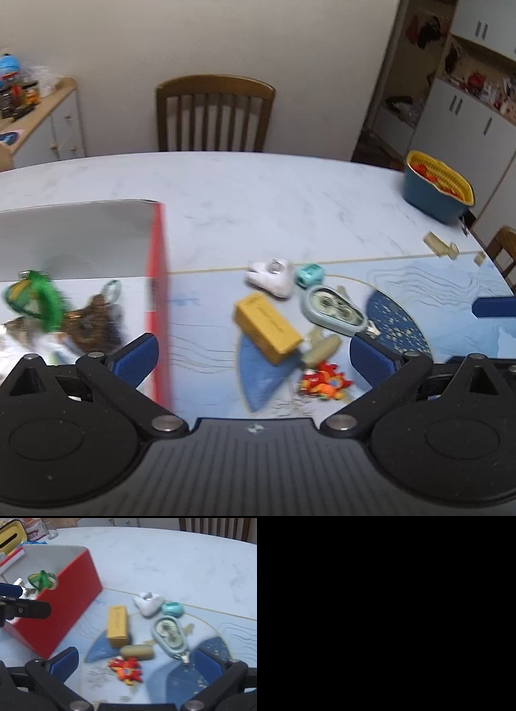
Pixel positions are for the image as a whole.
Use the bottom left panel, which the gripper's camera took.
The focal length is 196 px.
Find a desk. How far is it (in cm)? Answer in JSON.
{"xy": [233, 572], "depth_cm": 41.2}
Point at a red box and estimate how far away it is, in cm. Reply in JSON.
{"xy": [69, 593], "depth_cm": 34.8}
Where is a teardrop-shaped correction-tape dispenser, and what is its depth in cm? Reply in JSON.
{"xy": [169, 635], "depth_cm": 31.1}
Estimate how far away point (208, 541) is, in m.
0.52
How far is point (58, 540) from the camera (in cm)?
70.7
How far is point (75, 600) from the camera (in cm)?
36.7
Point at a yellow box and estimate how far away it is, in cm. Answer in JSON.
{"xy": [118, 626], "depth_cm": 31.9}
